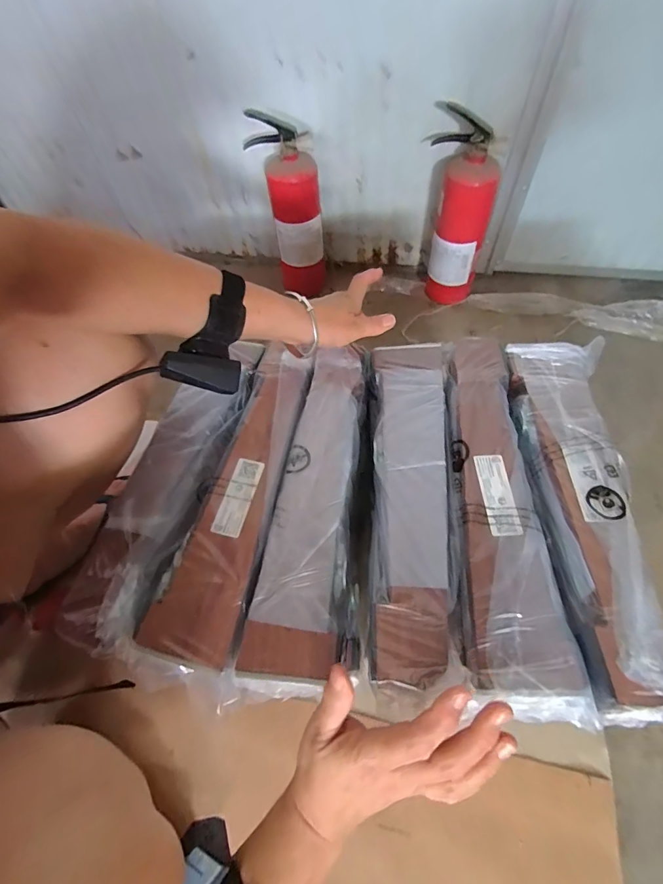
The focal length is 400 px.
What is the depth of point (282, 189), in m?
0.860
